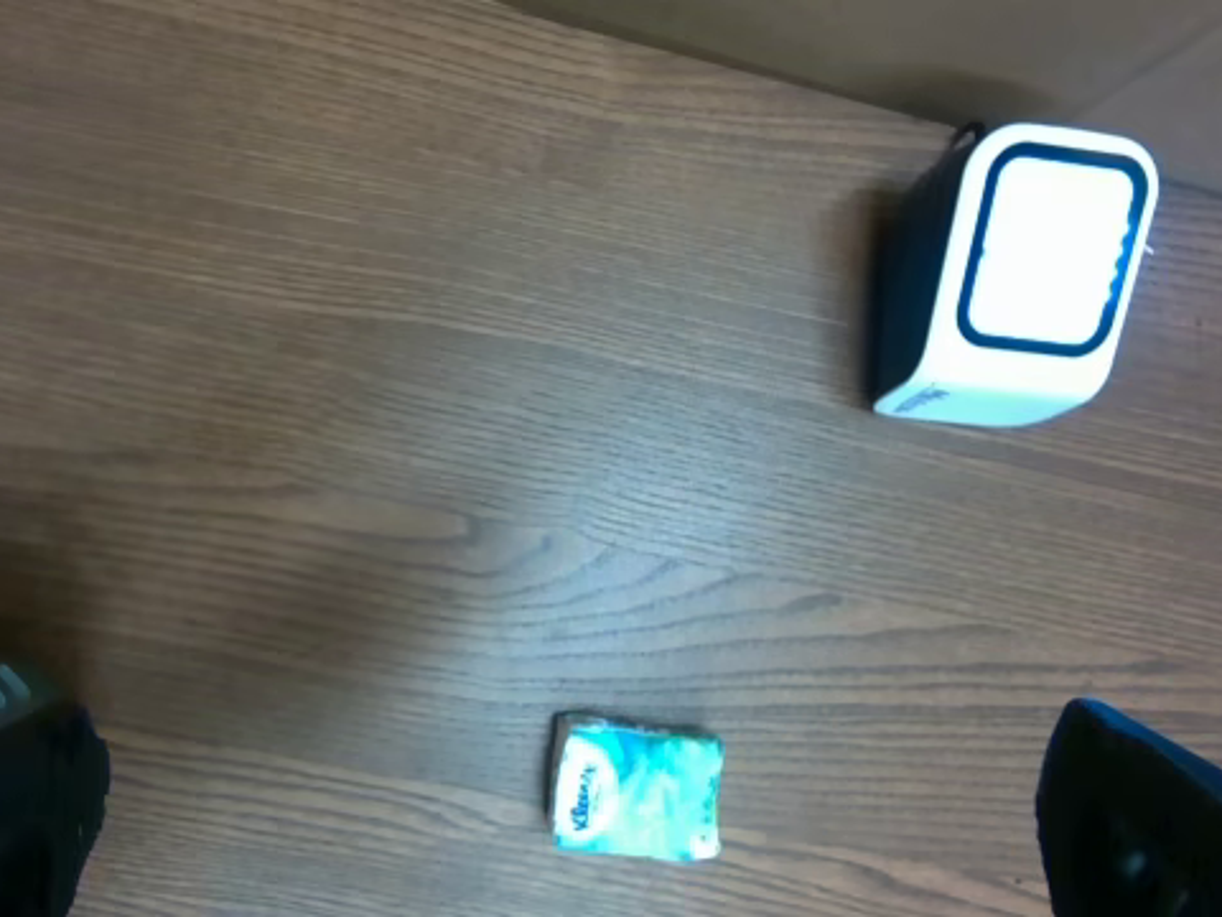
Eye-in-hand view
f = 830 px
Q: How wide do my fingers need to spread to hold the teal packet @ <637, 773>? Round it.
A: 7 centimetres
Q: Let me know the depth of the teal packet @ <637, 773>. Round it.
A: 36 centimetres
